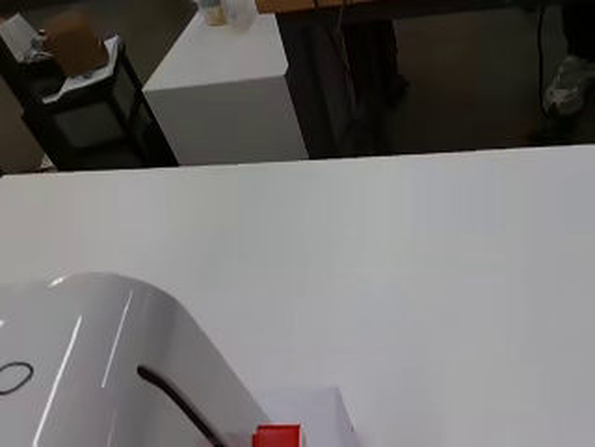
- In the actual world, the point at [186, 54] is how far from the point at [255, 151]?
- Best guess: 322mm.
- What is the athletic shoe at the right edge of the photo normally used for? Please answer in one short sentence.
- It is worn to protect and support the foot.
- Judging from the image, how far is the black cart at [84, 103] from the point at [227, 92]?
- ~732mm
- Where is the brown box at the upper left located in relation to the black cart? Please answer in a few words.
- On top of the black cart
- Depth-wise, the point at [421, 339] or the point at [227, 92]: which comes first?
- The point at [421, 339], by the look of it.
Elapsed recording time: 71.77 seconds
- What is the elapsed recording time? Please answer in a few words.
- 71.77 seconds
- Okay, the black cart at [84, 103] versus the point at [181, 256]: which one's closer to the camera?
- The nearer one is the point at [181, 256].
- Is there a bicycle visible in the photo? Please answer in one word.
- No
